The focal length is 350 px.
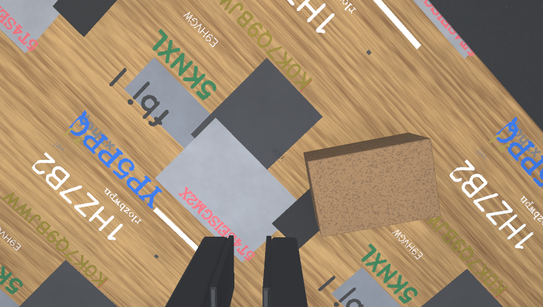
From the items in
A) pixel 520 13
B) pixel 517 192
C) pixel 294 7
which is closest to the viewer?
pixel 294 7

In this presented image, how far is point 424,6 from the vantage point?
0.414m

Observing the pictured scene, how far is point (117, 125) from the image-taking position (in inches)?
17.43

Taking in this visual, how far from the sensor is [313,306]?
1.559ft

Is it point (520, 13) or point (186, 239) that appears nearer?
point (186, 239)

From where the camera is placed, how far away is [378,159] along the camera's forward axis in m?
0.376

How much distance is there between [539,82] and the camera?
1109 millimetres

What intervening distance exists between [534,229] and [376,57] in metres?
0.300

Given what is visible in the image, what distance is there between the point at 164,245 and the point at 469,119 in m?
0.416

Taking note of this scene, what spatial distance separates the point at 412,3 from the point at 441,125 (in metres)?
0.149

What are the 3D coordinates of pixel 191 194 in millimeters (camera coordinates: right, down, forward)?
(-103, 52, 455)

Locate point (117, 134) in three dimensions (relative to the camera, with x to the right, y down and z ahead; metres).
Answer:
(-0.193, -0.024, 0.444)

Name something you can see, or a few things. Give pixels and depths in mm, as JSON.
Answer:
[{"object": "box", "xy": [372, 183], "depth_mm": 380}]

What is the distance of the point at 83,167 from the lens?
45.2 centimetres

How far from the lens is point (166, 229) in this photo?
0.463 m

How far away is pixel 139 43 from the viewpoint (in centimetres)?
42.7

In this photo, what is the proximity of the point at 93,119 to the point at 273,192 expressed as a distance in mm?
243

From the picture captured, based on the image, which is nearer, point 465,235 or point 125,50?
point 125,50
